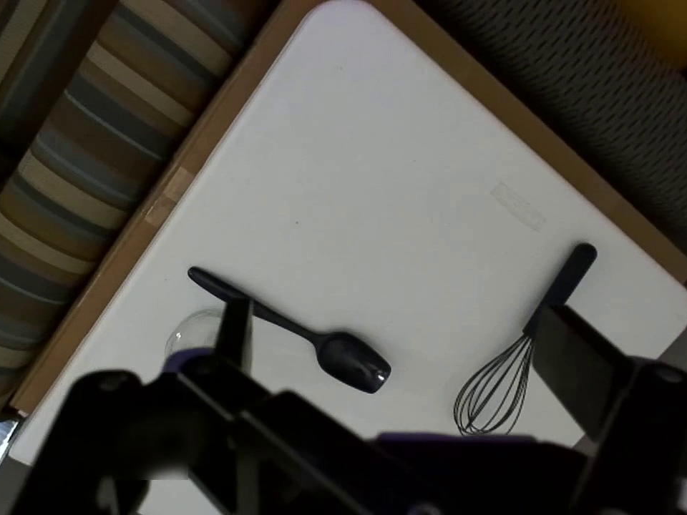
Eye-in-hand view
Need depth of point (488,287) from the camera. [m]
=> 0.618 metres
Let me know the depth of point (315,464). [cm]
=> 8.0 centimetres
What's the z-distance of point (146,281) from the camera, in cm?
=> 52.8 centimetres
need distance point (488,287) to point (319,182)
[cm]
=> 23.5 centimetres
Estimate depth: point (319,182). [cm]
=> 53.5 centimetres
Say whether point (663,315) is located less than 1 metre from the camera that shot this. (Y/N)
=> Y
